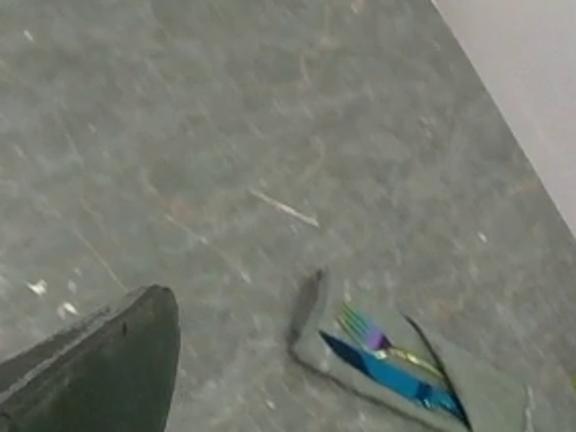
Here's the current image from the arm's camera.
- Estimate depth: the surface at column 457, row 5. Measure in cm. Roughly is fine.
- From where the picture was taken, the surface at column 457, row 5 is about 113 centimetres away.
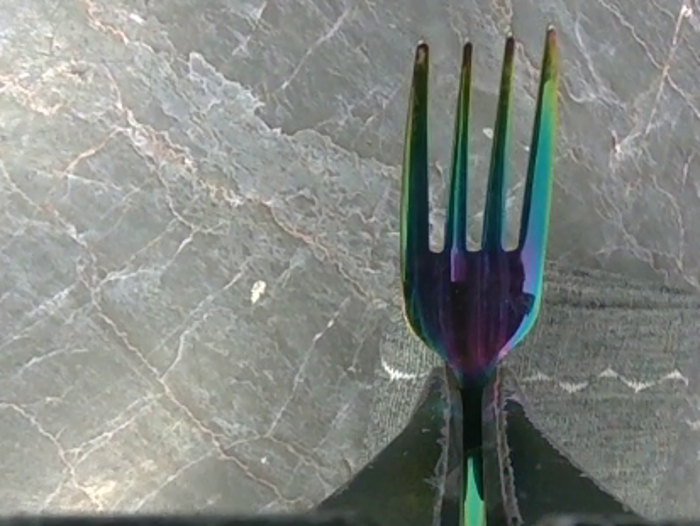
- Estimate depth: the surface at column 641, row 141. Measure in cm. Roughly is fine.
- From where the picture was taken, the surface at column 641, row 141 is about 20 centimetres away.
